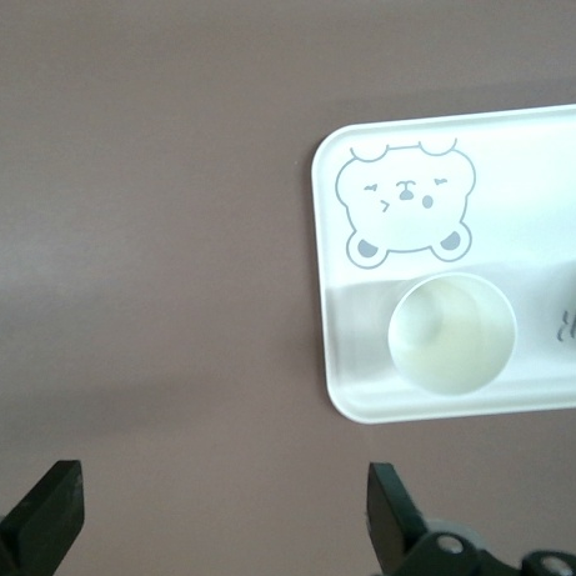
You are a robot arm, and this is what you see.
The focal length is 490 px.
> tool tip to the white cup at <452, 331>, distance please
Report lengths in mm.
265 millimetres
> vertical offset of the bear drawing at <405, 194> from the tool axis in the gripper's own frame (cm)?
up: 12.7 centimetres
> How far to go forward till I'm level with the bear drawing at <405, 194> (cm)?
20.6 centimetres
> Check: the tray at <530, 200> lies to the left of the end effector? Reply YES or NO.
NO
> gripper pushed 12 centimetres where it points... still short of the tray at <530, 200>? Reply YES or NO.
YES
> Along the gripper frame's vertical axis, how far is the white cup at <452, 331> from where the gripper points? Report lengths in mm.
up: 24 millimetres
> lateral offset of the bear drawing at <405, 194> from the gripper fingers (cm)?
right: 12.1 centimetres
